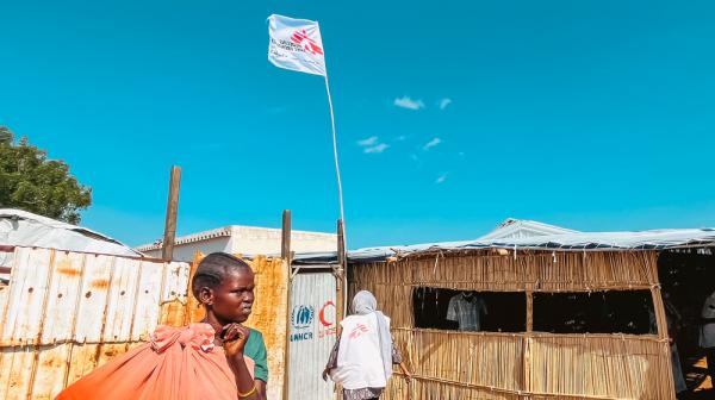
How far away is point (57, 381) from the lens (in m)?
4.33

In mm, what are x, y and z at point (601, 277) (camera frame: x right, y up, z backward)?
(3284, -1052, -6016)

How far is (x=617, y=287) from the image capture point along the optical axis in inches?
231

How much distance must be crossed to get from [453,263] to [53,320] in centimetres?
531

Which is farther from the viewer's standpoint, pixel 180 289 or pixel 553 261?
pixel 553 261

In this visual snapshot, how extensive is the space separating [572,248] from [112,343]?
5.57 m

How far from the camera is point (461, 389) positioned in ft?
22.6

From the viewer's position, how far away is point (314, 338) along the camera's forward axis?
7301mm

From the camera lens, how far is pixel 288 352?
6828 millimetres

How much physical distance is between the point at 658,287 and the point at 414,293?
3763mm

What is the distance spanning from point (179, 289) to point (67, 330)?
1.22 meters

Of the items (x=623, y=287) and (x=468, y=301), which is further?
(x=468, y=301)

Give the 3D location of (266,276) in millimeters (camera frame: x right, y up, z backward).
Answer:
(-1303, -1098, -6379)

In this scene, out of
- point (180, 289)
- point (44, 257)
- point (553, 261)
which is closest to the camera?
point (44, 257)

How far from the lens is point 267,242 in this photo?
18547mm

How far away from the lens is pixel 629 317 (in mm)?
7754

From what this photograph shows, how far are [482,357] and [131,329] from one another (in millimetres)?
4872

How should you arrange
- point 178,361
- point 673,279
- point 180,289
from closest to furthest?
point 178,361 → point 180,289 → point 673,279

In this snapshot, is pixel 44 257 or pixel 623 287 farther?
pixel 623 287

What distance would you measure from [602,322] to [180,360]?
27.6ft

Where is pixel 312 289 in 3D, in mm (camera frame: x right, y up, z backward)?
(-736, -1482, -7355)

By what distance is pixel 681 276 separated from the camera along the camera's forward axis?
8086 millimetres

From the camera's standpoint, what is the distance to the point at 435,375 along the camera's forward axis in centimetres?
723
